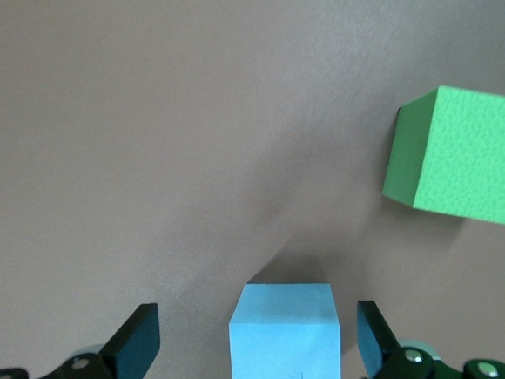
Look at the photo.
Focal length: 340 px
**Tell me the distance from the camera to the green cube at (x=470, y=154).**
16.3 cm

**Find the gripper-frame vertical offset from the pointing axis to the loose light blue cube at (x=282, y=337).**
2.1 cm down

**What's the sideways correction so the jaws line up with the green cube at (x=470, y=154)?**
10.3 cm to the right

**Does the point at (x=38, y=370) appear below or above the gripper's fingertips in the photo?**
below

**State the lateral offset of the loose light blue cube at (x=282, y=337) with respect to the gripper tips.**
1.2 cm to the right

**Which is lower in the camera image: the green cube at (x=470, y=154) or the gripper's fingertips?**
the gripper's fingertips

